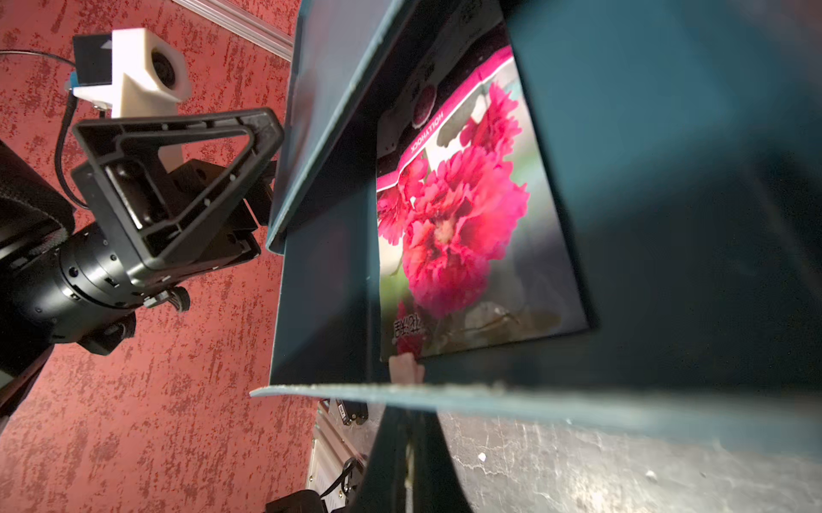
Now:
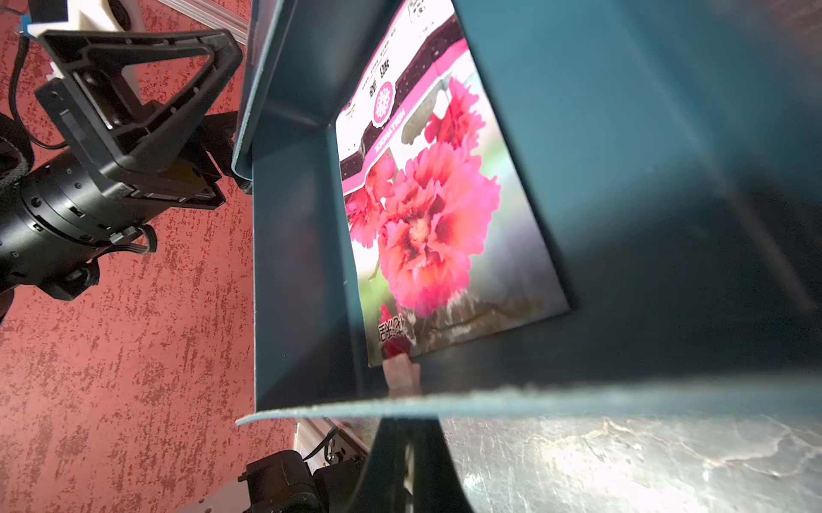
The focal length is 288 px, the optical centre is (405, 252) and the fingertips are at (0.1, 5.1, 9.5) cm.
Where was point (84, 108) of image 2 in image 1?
[114, 206]
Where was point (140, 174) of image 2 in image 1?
[169, 269]
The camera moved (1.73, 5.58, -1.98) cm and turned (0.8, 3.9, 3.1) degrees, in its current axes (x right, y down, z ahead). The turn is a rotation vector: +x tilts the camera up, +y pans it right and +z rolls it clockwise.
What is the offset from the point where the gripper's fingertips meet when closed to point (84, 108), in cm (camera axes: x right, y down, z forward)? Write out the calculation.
In image 1: (114, 206)
Lens distortion: small
Without the rotation = (114, 206) rotated by (-0.8, -3.9, -3.1) degrees = (70, 224)
Shift in y = 224 - 108 = 116 px
Pixels from centre = 224 - 252 = -28 px
Depth = (focal length * move down - pixels from centre * move ahead) / shift = (288 * 5.58 - (-28) * (-1.98)) / 116 = (1607.04 - 55.44) / 116 = 1551.6 / 116 = 13.4 cm
Right of the camera ~ -15.0 cm
Down from the camera ~ -6.2 cm
From the fingertips = (right, down, depth) - fingertips = (-15.0, -6.2, 13.4) - (0.1, 5.1, 9.5) = (-15.1, -11.3, 3.9) cm
Between the fingers? no
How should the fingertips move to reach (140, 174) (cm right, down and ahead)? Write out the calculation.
In image 1: (169, 269)
Lens distortion: small
Without the rotation = (169, 269) rotated by (-0.8, -3.9, -3.1) degrees = (135, 288)
Shift in y = 288 - 174 = 114 px
Pixels from centre = 288 - 252 = 36 px
Depth = (focal length * move down - pixels from centre * move ahead) / shift = (288 * 5.58 - 36 * (-1.98)) / 114 = (1607.04 - (-71.28)) / 114 = 1678.32 / 114 = 14.7 cm
Right of the camera ~ -13.6 cm
Down from the camera ~ -3.7 cm
From the fingertips = (right, down, depth) - fingertips = (-13.6, -3.7, 14.7) - (0.1, 5.1, 9.5) = (-13.7, -8.8, 5.2) cm
Between the fingers? no
